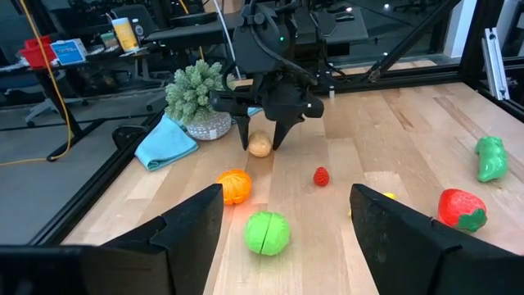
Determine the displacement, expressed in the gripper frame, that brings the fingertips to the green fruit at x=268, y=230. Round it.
0 inches left; 5 inches down; 6 inches forward
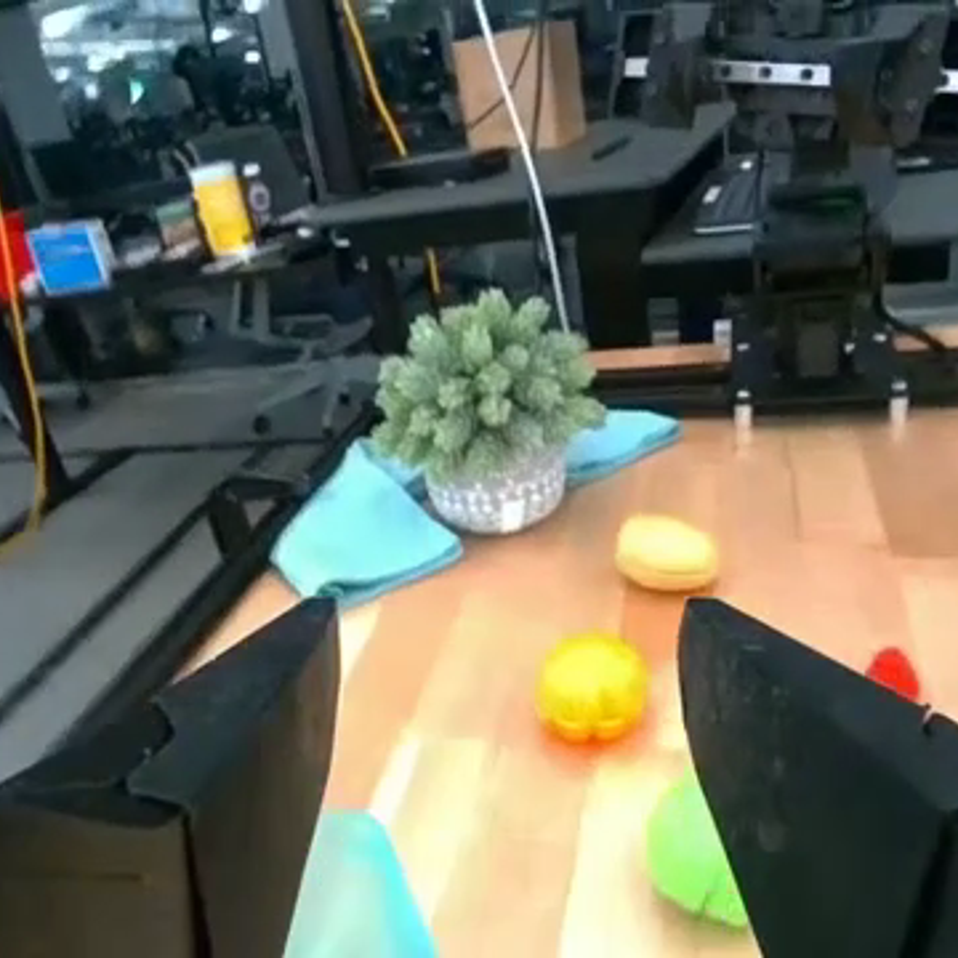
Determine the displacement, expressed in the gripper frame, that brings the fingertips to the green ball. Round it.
3 inches right; 6 inches down; 5 inches forward
